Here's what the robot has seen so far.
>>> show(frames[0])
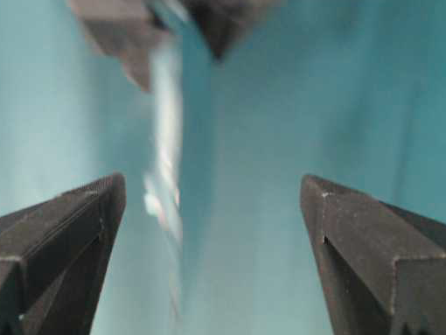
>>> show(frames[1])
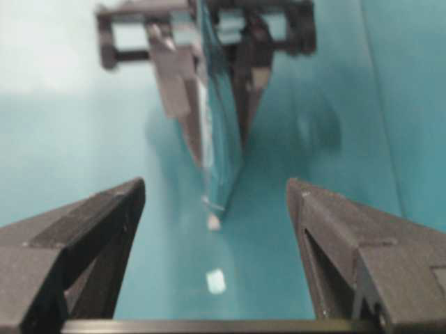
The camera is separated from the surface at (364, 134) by 40.0cm.
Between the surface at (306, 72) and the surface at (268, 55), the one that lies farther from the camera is the surface at (306, 72).
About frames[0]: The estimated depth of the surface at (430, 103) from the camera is 35.9cm.
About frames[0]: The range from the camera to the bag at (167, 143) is 33.9cm.
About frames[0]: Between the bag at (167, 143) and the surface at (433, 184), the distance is 18.2cm.
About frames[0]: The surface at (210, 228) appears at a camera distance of 36.9cm.
